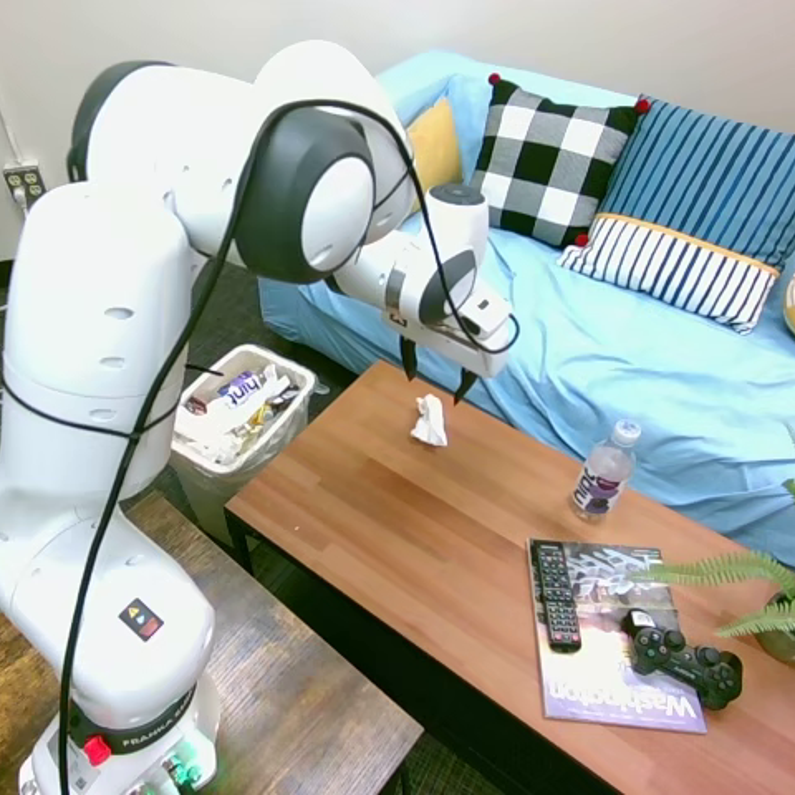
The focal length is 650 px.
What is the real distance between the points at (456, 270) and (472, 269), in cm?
3.5
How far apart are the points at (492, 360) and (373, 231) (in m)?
0.378
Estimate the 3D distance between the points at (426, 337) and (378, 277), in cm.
20.8
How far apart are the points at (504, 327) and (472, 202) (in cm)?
19.1
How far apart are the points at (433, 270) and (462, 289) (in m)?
0.059
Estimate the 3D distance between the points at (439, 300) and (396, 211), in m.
0.211
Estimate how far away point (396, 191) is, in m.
0.537
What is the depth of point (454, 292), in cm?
76.3
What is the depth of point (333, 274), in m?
0.800
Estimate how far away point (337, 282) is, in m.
0.809
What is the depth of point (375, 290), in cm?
77.9
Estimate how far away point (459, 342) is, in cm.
91.0
